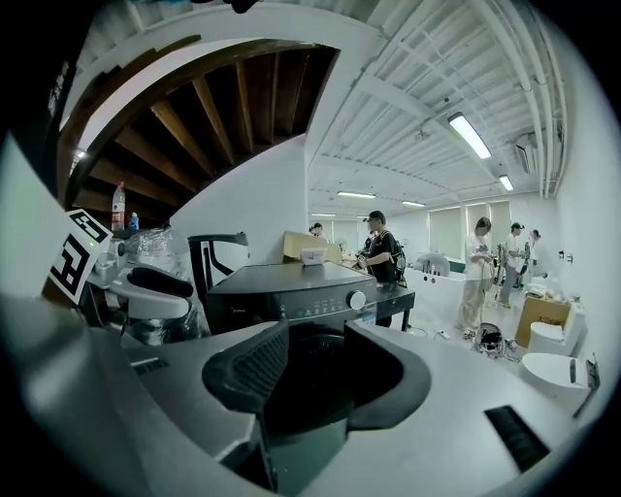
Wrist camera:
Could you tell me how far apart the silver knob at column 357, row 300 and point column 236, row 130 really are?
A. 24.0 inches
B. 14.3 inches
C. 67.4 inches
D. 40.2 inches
C
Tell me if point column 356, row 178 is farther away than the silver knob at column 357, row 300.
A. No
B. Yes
B
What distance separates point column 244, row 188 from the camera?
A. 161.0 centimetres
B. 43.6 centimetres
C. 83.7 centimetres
A
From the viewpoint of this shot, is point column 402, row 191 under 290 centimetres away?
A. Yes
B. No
B
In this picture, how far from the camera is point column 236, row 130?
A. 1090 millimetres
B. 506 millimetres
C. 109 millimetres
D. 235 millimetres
A
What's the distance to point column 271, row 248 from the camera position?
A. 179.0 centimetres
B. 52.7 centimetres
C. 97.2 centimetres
A
